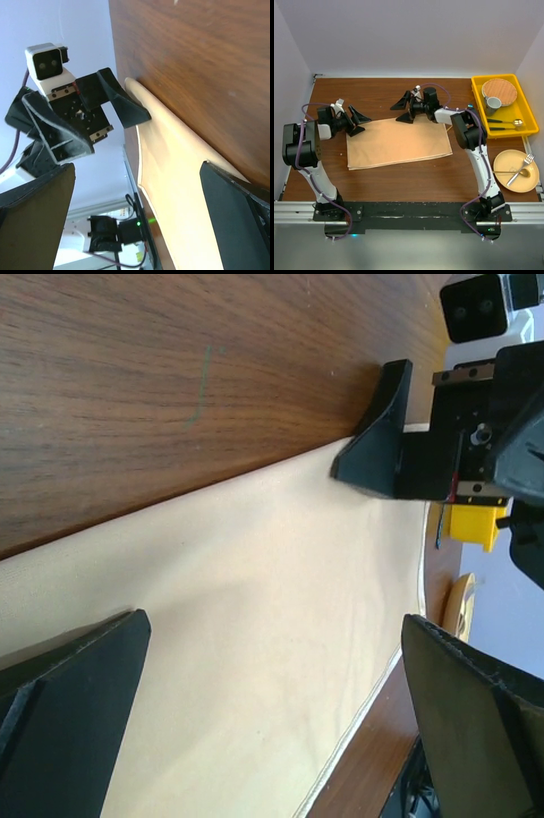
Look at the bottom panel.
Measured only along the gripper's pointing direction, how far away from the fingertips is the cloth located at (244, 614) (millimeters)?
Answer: 36
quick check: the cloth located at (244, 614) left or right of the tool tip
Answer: left
